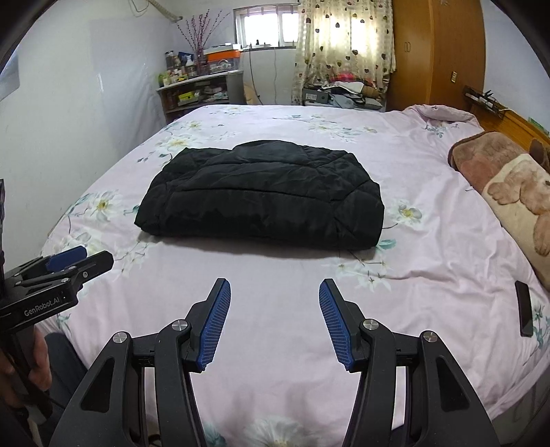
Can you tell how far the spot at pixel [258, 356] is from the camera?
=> 24.0 cm.
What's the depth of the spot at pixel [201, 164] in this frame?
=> 42.2 cm.
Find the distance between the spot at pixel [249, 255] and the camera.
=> 35.8 cm.
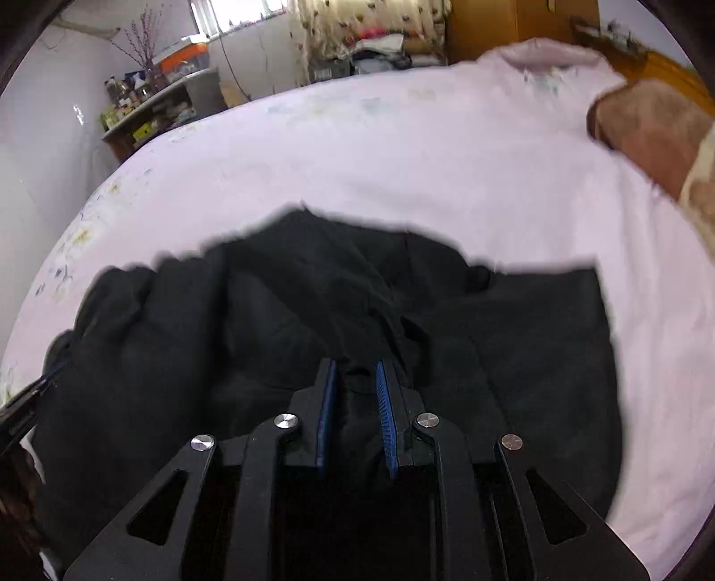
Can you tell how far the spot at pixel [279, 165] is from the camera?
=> 32.4 cm.
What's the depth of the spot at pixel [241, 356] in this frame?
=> 13.0 cm.
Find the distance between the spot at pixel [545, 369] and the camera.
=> 10.2 cm.
